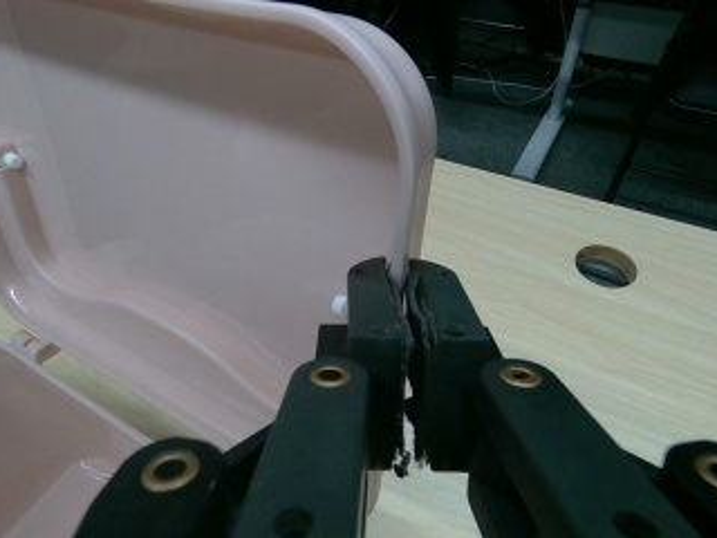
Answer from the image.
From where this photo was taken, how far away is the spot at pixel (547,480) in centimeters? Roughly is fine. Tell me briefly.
The depth is 5 centimetres.
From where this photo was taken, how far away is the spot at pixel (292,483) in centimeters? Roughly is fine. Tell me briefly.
The depth is 5 centimetres.
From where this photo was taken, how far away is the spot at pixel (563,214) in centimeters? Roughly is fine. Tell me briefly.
The depth is 46 centimetres.
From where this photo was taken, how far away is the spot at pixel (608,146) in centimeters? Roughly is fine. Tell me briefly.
The depth is 156 centimetres.
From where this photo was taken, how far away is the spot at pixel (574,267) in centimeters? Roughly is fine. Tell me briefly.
The depth is 42 centimetres.
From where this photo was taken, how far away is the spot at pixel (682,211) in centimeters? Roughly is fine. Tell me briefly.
The depth is 135 centimetres.
